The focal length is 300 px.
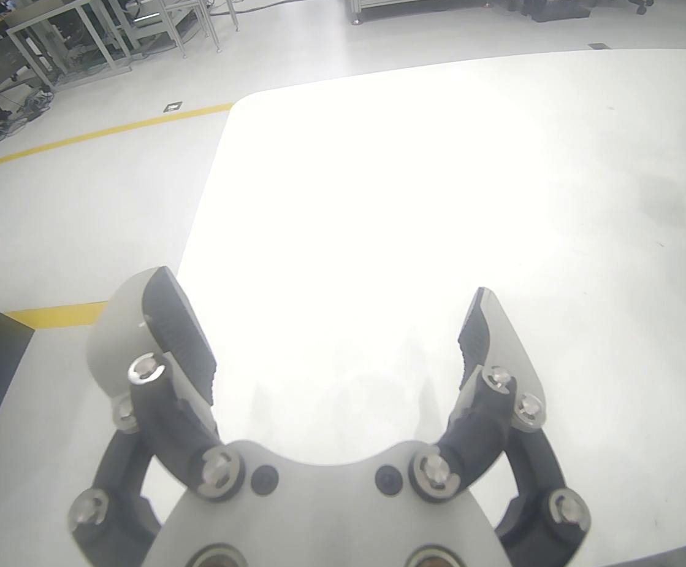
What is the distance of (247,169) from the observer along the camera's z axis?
37.1cm

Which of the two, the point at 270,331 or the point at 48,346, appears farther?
the point at 48,346

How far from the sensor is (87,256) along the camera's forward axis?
1.350 m

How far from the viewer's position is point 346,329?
235 mm

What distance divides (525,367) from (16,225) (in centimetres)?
256.7

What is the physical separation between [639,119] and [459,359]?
40.9 cm

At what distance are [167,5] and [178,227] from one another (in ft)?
9.663

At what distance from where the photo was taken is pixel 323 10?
2.849m

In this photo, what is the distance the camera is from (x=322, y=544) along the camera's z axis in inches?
2.00

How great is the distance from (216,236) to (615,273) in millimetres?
370

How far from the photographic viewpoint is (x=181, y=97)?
2.183 metres

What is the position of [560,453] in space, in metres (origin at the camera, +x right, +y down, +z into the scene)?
(0.131, 0.102, 0.173)

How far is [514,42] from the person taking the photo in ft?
6.696

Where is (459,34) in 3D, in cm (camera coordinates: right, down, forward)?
(91.4, -194.3, 219.2)

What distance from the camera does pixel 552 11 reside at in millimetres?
2163

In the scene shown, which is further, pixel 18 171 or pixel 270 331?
pixel 18 171

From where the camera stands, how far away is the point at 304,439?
19.3 centimetres

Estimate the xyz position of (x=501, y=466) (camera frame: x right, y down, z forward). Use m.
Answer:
(0.094, 0.108, 0.172)

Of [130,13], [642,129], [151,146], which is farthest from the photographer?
[130,13]

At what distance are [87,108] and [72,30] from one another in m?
1.630

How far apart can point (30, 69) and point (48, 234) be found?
297.9cm

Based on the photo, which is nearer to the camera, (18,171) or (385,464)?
(385,464)

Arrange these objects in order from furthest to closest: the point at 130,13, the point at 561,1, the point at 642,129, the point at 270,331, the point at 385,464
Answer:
the point at 130,13 > the point at 561,1 > the point at 642,129 > the point at 270,331 > the point at 385,464
